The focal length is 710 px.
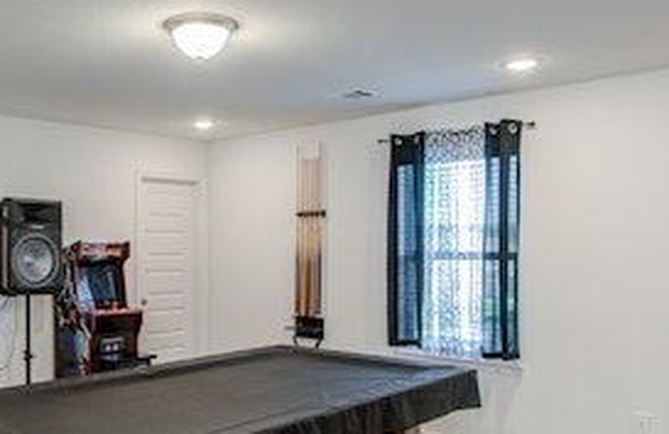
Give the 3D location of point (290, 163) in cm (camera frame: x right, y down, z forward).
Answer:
(-41, -45, 610)

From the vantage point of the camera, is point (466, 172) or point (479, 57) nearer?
point (479, 57)

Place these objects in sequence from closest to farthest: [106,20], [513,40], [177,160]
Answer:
[106,20]
[513,40]
[177,160]

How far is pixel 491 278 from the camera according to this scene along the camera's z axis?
194 inches

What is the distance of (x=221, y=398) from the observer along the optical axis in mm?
3008

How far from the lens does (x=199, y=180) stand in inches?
260

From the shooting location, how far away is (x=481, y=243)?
5.02m

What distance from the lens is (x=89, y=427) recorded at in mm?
2420

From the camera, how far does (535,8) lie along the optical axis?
129 inches

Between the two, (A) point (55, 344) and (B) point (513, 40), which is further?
(A) point (55, 344)

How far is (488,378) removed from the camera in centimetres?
505

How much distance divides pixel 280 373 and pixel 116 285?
90.4 inches

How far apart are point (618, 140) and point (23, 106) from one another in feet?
12.6

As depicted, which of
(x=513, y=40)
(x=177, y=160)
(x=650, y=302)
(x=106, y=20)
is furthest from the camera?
(x=177, y=160)

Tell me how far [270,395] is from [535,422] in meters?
2.41

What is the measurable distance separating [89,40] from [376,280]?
2988 mm

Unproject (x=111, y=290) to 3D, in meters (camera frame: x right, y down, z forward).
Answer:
(-1.77, 0.58, 5.37)

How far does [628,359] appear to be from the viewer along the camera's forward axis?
4.57 m

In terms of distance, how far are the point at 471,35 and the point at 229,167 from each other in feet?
10.9

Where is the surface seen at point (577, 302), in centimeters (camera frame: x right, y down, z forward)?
(143, 54, 475)

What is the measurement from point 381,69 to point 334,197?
5.72ft

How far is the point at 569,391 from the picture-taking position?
15.6 feet
